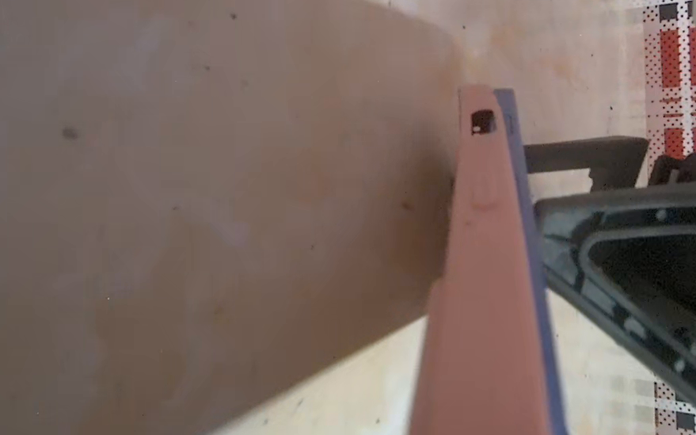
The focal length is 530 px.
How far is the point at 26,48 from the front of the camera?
88 millimetres

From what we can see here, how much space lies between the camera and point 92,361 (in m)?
0.100

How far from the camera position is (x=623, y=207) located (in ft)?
0.385

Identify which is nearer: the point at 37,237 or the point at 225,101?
the point at 37,237

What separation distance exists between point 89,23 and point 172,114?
0.018 meters

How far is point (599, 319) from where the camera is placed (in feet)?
0.403

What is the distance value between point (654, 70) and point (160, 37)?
64.0 centimetres

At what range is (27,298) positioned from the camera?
0.302 ft

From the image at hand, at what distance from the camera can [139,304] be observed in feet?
0.342

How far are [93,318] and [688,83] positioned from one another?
2.149ft

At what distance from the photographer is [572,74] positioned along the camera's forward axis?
30.1cm

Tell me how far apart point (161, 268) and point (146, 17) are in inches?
1.57

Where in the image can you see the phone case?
[477, 323]

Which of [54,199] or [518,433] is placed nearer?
[518,433]

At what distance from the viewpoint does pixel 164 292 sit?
10.7 cm

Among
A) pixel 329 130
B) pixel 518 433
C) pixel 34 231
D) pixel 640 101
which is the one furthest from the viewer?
pixel 640 101

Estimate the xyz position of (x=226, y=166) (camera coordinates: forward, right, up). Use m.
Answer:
(0.114, -0.022, 0.010)

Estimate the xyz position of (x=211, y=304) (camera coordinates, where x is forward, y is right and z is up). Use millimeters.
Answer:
(115, -23, -14)
